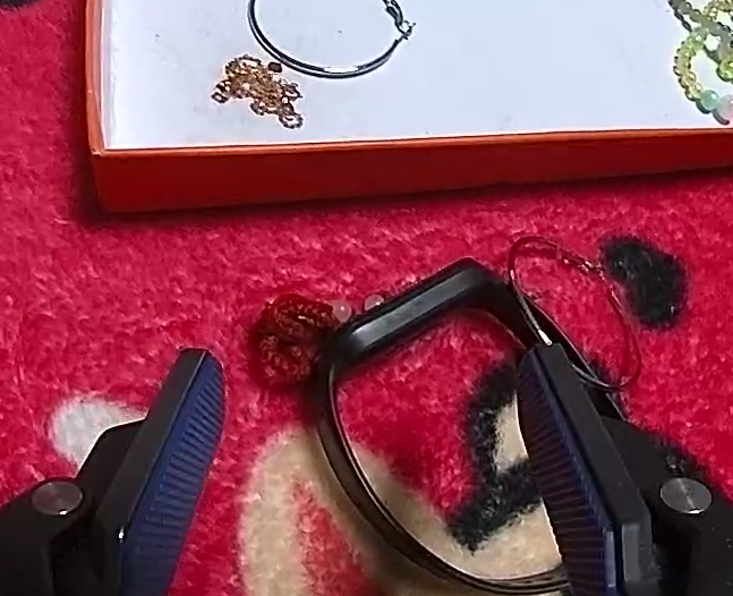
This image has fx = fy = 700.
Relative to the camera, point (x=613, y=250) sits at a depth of 203 millimeters.
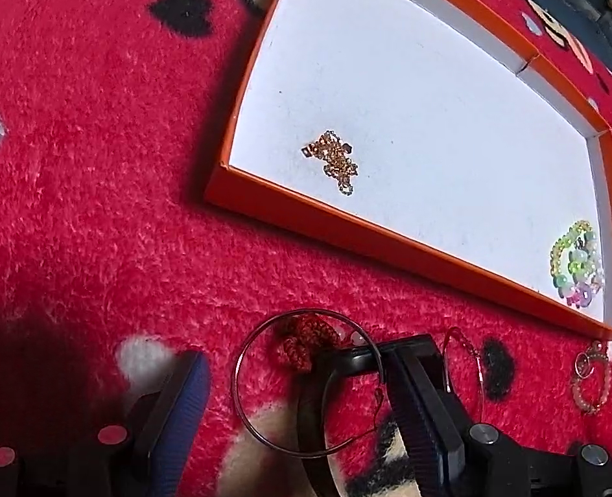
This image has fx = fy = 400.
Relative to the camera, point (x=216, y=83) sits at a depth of 151 millimeters.
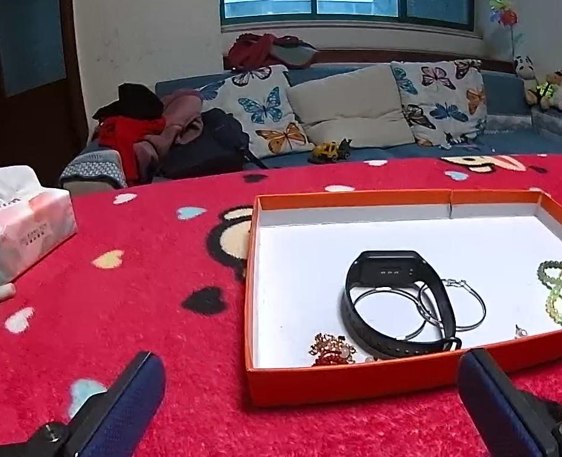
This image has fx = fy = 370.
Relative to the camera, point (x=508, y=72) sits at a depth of 2107 millimeters.
